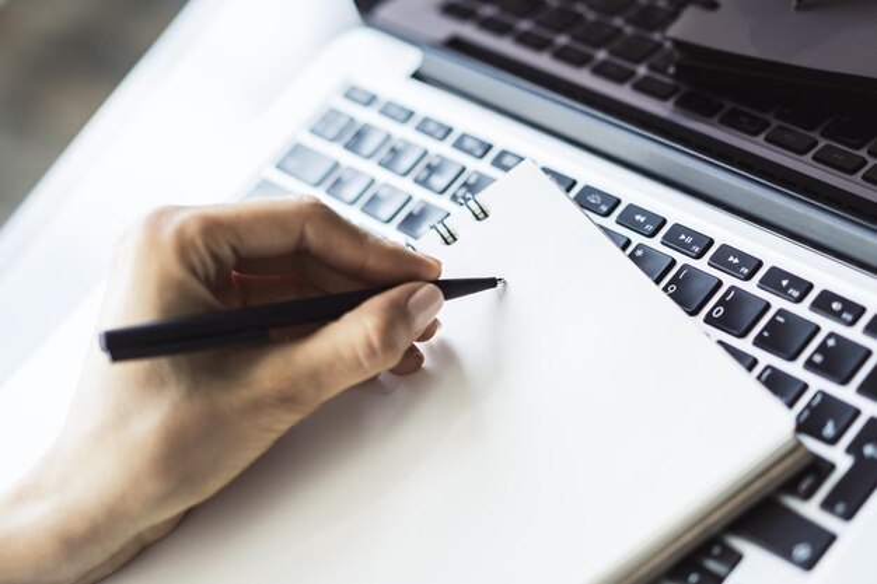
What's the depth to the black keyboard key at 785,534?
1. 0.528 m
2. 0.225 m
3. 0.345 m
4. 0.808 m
1
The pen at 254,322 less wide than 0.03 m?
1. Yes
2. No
1
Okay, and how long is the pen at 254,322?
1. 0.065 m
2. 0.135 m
2
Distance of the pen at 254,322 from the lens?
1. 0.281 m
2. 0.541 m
2
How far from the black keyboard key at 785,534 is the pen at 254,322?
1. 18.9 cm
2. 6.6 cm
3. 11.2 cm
1
